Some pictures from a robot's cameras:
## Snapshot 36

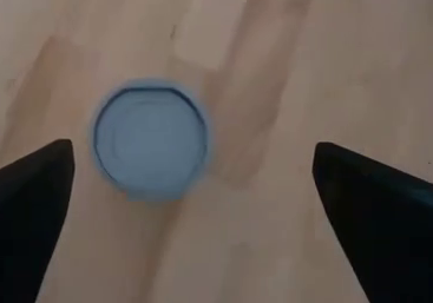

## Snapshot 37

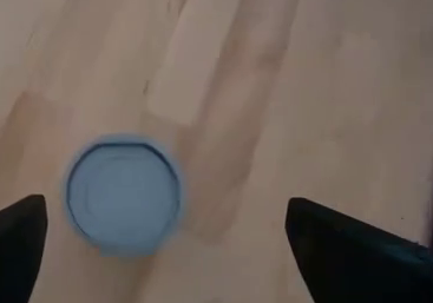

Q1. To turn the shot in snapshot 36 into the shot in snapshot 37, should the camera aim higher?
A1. yes

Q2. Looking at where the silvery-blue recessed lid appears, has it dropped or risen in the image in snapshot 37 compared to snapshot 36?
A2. dropped

